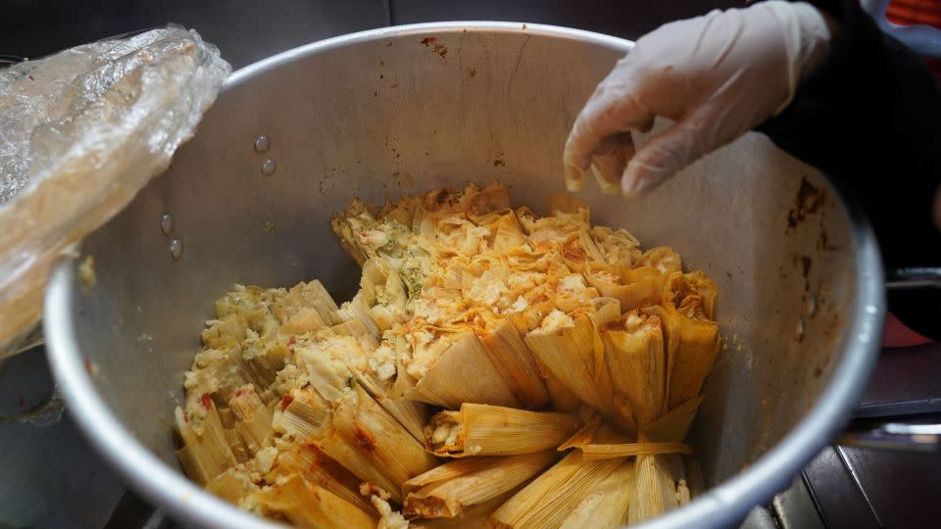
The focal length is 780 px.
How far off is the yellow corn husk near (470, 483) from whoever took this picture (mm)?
Approx. 486 millimeters
